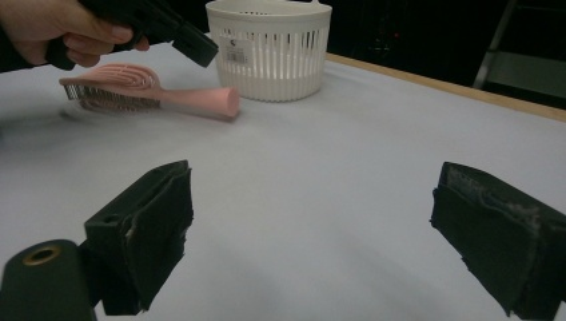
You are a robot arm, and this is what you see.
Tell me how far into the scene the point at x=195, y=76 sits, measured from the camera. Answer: That's 17.2 inches.
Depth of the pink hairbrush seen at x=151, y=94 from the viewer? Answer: Around 12.9 inches.
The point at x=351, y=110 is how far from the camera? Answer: It's 13.7 inches away.
